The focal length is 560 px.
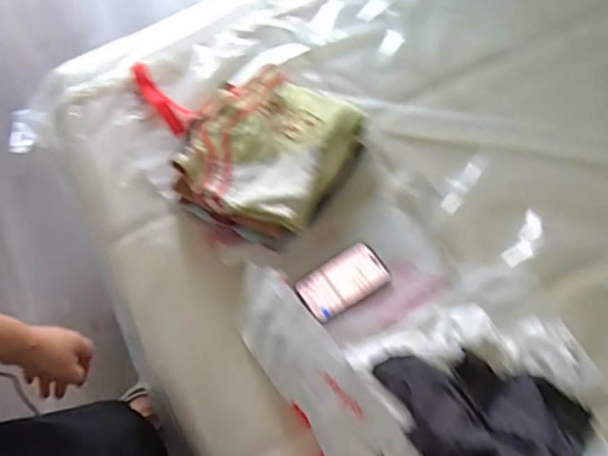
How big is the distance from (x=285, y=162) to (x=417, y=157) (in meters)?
0.271

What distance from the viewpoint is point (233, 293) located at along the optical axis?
88.8cm

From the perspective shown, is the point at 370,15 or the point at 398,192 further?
the point at 370,15

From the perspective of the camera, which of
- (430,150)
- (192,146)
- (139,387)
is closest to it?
(192,146)

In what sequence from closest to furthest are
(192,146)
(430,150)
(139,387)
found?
(192,146)
(430,150)
(139,387)

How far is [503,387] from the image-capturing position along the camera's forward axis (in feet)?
2.825

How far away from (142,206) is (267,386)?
39.0 cm

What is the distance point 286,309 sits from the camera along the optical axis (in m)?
0.818

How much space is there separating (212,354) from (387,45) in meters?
0.721

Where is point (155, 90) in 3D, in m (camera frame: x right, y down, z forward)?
(-0.293, -0.272, 1.078)

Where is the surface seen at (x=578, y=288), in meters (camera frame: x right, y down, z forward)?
(0.453, 0.098, 0.965)

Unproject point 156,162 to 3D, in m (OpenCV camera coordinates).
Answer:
(-0.269, -0.119, 1.005)

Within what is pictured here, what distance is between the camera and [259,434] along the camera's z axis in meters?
0.853

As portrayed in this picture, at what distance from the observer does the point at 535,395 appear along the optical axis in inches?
33.14

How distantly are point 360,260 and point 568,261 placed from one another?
0.353 metres

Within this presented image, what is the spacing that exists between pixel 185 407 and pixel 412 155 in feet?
1.954

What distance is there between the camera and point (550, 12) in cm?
125.5

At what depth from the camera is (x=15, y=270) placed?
1435mm

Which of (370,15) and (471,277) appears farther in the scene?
(370,15)

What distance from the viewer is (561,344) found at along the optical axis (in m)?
0.894

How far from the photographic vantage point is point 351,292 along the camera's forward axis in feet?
3.045

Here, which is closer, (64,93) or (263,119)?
(263,119)

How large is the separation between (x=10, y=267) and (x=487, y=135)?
1205mm
